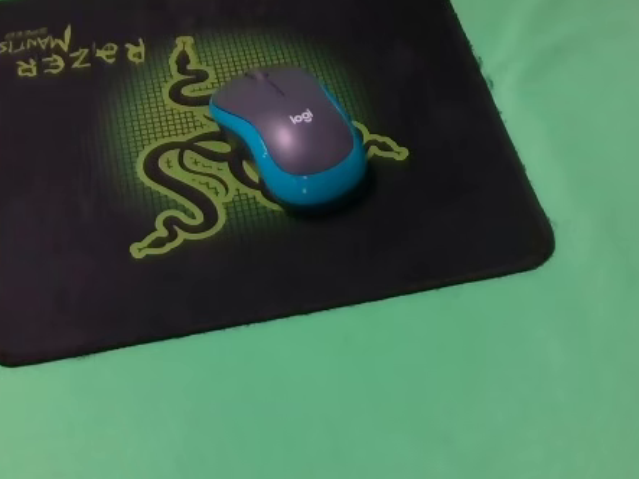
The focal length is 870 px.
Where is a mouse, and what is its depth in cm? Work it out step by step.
Location: (290, 136)
Endpoints: (255, 163), (336, 100)
Size in pixels = √((336 - 255)² + (163 - 100)²) = 103 px
True size ≈ 5.1 cm
Distance = focal length × true size / size in pixels = 870 × 5.1 / 103 = 43.1 cm
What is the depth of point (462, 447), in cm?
37.2
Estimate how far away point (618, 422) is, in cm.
37.9
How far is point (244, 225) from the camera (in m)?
0.43
